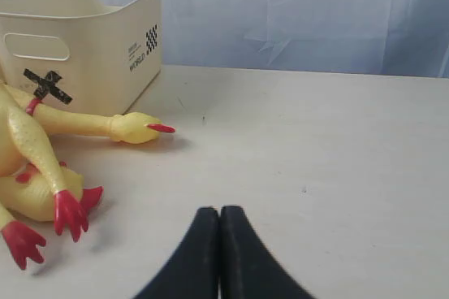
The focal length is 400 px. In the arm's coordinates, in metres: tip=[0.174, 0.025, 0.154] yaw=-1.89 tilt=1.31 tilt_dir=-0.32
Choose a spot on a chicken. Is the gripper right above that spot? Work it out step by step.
Chicken: pixel (6, 124)
Going straight down, the gripper lands: below the picture
Offset right in the picture ≈ -0.189 m
Offset up in the picture ≈ 0.222 m
Picture right, in the arm's axes = (cos(yaw), sin(yaw)) = (cos(-1.89), sin(-1.89)) = (-0.314, -0.949)
Picture up, in the arm's axes = (-sin(yaw), cos(yaw)) = (0.949, -0.314)
Move = offset right * picture right + offset up * picture up = -0.189 * (-0.314, -0.949) + 0.222 * (0.949, -0.314) = (0.270, 0.110) m
Goal = tip + move = (0.174, 0.025) + (0.270, 0.110) = (0.444, 0.135) m
Length of the move = sqrt(0.270^2 + 0.110^2) = 0.292 m
Lined up (within 0.02 m)? 0.292 >= 0.02, so no
